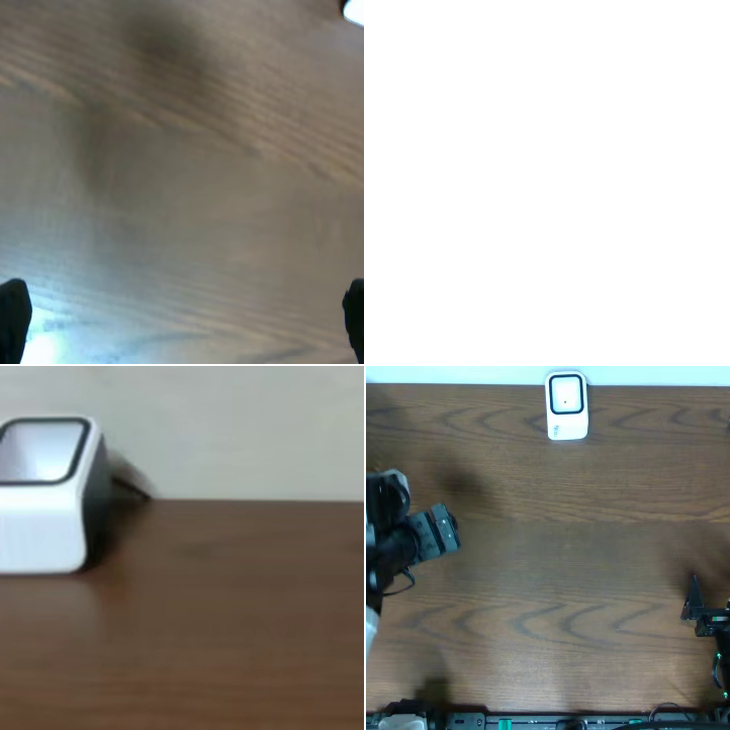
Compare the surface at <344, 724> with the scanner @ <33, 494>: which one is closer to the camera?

surface at <344, 724>

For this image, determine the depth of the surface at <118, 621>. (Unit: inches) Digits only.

18.5

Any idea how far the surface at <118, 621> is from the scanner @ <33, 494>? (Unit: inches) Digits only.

4.6

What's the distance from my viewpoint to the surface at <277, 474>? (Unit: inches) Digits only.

24.3

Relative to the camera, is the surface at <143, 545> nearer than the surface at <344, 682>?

Nope

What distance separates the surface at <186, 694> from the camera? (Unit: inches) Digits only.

15.3

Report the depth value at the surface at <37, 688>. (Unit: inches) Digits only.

16.3

